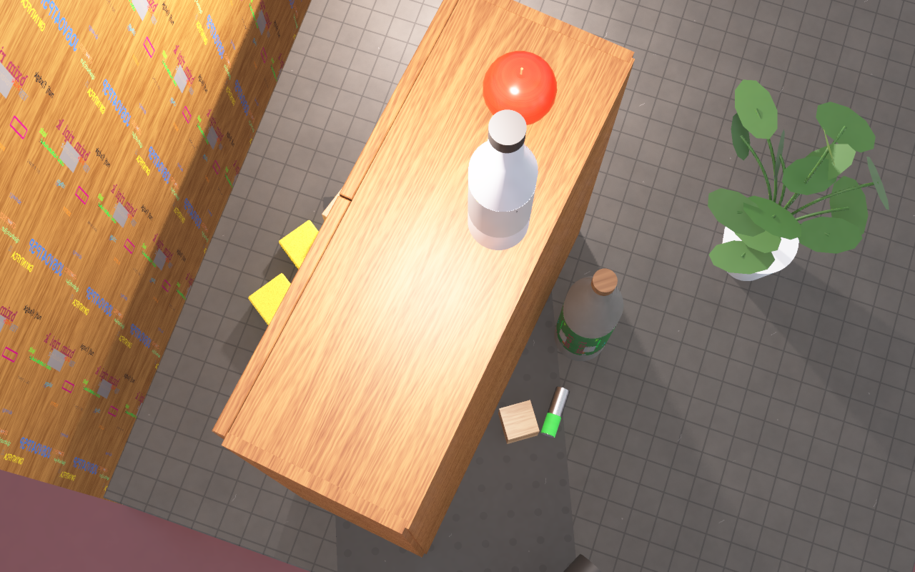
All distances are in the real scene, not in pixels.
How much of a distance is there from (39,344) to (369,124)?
58.0cm

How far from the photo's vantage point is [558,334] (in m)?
1.633

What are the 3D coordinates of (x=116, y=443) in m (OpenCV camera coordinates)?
(-0.596, 0.276, 2.028)

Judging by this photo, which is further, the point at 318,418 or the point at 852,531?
the point at 852,531

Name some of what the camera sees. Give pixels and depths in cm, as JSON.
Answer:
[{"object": "bottle", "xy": [502, 184], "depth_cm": 96.9}, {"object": "cube", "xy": [518, 422], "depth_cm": 161.1}]

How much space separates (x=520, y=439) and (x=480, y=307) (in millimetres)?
568

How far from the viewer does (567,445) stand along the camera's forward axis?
164.8 centimetres

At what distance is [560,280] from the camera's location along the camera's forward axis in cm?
171.2

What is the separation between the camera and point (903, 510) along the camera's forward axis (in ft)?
5.324

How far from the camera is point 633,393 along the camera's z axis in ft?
5.470

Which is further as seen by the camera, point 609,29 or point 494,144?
point 609,29

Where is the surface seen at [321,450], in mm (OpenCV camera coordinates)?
(-126, 153, 1072)

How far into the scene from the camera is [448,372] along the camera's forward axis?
1.091 meters

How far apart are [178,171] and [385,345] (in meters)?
0.917

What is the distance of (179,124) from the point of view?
6.011ft

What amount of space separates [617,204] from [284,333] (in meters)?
0.777

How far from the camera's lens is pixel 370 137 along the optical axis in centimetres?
115.4

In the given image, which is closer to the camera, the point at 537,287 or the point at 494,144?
the point at 494,144
